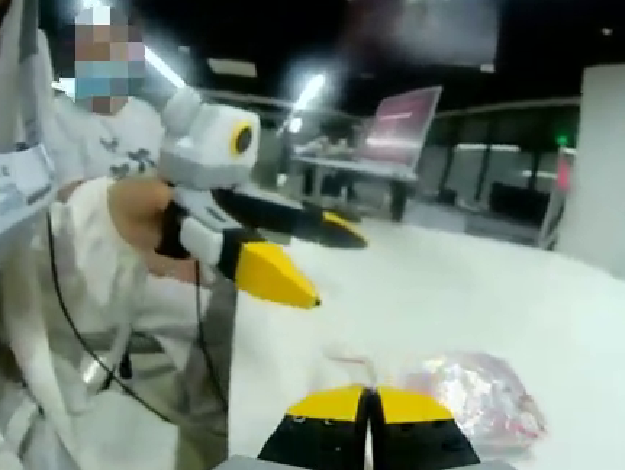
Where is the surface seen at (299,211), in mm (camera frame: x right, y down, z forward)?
(-12, -22, 283)

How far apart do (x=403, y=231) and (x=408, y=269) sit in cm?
32.0

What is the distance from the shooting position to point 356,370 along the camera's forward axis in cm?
16.5

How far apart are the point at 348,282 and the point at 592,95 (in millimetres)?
3221

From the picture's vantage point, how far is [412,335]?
217 millimetres

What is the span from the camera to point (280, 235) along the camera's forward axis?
291mm

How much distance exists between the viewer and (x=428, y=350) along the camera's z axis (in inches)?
7.79

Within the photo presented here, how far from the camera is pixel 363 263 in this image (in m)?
0.391

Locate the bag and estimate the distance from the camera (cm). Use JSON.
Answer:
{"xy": [483, 399], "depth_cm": 12.6}

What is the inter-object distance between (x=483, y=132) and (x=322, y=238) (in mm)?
4217

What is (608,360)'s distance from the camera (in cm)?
17.3

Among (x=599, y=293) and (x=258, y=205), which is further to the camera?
(x=599, y=293)

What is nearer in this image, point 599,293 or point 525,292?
point 525,292

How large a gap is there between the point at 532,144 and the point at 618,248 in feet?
5.950

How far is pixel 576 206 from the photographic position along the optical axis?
77.04 inches

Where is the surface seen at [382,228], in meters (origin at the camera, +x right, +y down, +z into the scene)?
(0.160, -0.015, 0.696)

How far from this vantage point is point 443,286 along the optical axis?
0.343 m

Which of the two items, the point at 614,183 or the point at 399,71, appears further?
the point at 614,183
